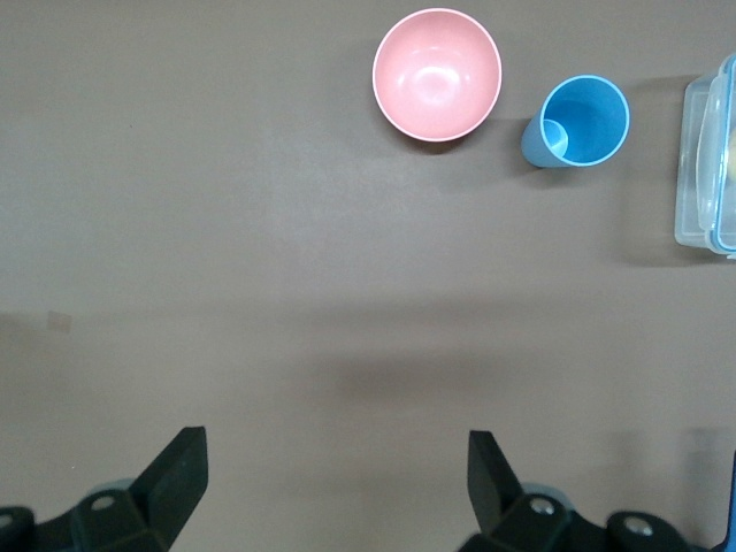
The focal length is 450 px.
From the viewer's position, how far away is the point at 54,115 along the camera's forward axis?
1.746ft

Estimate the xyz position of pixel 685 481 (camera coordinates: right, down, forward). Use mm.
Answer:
(396, 256, 554)

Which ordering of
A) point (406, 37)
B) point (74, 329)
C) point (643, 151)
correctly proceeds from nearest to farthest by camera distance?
point (406, 37) < point (643, 151) < point (74, 329)

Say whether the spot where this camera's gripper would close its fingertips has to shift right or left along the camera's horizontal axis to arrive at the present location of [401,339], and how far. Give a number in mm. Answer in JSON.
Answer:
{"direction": "right", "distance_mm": 49}

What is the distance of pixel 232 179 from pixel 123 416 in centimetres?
33.6

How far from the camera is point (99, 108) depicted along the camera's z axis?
53.0 centimetres

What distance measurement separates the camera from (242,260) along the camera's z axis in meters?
0.543

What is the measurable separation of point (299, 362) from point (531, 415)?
0.296 m

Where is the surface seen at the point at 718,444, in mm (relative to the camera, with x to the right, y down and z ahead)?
(431, 207, 547)

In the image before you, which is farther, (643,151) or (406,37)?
(643,151)

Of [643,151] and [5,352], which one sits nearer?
[643,151]

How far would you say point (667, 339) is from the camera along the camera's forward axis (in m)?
0.536

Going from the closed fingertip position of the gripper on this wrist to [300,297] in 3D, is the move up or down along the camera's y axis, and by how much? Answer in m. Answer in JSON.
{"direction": "up", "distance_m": 0.036}

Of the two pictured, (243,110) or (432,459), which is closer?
(243,110)

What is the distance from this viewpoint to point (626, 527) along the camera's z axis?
0.312 ft

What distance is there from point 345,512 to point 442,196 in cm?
42.0

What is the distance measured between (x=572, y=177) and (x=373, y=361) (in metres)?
0.323

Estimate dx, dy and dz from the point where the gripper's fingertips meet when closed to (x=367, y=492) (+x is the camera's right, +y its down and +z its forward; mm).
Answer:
(6, 216, 405)

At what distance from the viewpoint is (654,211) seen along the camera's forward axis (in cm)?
52.2

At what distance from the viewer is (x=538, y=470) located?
1.832 feet

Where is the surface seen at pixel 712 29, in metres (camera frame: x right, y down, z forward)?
(0.385, -0.280, 0.499)

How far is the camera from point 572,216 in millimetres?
525

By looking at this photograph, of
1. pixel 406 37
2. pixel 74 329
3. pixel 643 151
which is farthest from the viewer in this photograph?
pixel 74 329

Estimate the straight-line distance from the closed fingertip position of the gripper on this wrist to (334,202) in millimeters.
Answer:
399

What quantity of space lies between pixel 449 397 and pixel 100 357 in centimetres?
44.3

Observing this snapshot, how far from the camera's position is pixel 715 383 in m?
0.540

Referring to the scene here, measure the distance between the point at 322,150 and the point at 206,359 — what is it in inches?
11.65
